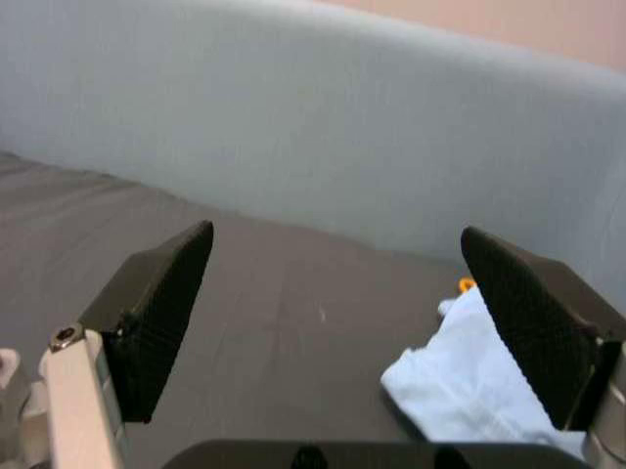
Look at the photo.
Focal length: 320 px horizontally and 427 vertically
Prompt: closer to camera: the spot at <414, 328> or the spot at <317, 266>?
Response: The spot at <414, 328>.

Prompt: closer to camera: the spot at <433, 376> or the spot at <171, 443>?
Response: The spot at <171, 443>.

Prompt: closer to camera: the spot at <574, 128> or the spot at <35, 316>?
Response: The spot at <35, 316>.

Prompt: The spot at <525, 263> is how far from the spot at <171, 443>, in centimeters?
Response: 31.9 cm.

Prompt: Checking: how far is the spot at <525, 263> from my camera right now, in centimeters?
Response: 9.7 cm.

